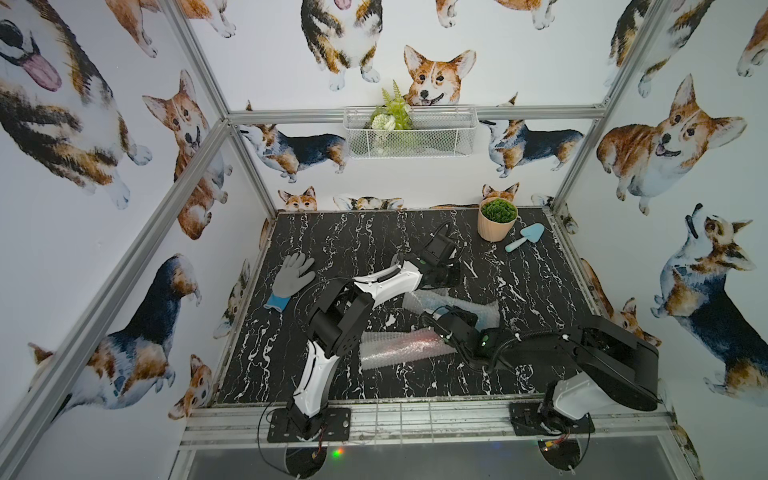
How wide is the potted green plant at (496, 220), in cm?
12.9
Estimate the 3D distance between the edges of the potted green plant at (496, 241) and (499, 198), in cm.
16.0
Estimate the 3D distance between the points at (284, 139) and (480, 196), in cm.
78.6
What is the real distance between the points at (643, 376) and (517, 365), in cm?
20.3
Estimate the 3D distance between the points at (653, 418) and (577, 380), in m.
0.400
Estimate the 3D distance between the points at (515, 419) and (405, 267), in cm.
48.5
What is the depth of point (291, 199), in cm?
124.0
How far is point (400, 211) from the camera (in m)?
1.262
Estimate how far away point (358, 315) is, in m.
0.519
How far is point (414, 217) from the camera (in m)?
1.227
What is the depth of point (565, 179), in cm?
116.8
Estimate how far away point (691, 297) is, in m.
0.708
